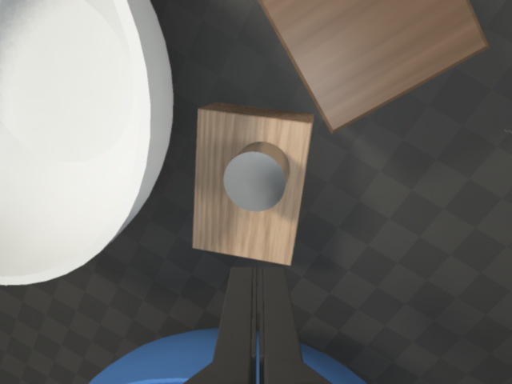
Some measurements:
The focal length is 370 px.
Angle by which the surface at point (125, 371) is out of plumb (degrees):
2°
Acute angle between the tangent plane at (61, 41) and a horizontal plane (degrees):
0°
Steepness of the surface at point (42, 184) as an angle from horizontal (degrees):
40°
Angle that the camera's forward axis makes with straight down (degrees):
22°
